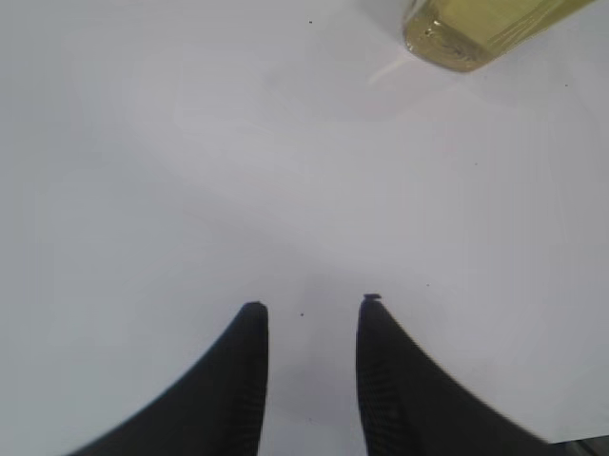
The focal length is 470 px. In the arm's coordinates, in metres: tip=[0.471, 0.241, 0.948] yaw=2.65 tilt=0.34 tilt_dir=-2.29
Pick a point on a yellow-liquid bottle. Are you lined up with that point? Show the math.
Yellow-liquid bottle: pixel (460, 35)
Spot straight below the gripper: (287, 251)
Gap right in the image ~ 0.097 m
Gap up in the image ~ 0.128 m
Image right, in the arm's axes = (cos(yaw), sin(yaw)) = (cos(2.65), sin(2.65)) = (-0.882, 0.472)
Image up, in the arm's axes = (-sin(yaw), cos(yaw)) = (-0.472, -0.882)
Move = gap right * image right + gap up * image up = 0.097 * (-0.882, 0.472) + 0.128 * (-0.472, -0.882) = (-0.146, -0.067) m
New position = tip + move = (0.471, 0.241) + (-0.146, -0.067) = (0.325, 0.174) m
Distance to move = sqrt((-0.146)**2 + (-0.067)**2) = 0.161 m
Lined up (within 0.02 m)? 0.161 >= 0.02, so no
